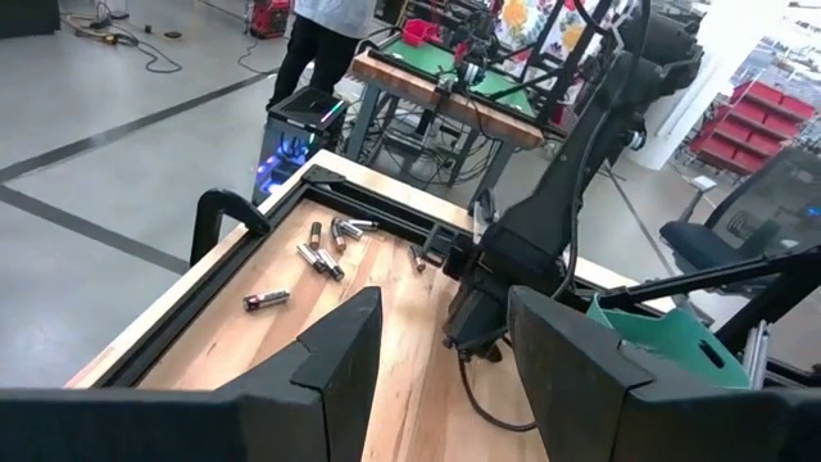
Align with the Duracell battery at pixel (254, 302): left or right?
=> Left
Along the direction of approach, how far does the Duracell battery at pixel (254, 302) lie ahead of the tips in cm?
=> 29.7 cm
